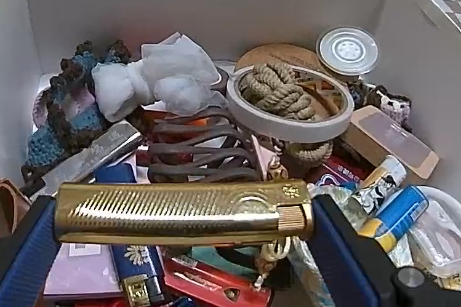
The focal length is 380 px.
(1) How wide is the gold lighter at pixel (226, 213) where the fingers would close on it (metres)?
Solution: 0.02 metres wide.
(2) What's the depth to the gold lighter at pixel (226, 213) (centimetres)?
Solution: The gold lighter at pixel (226, 213) sits about 11 centimetres away.
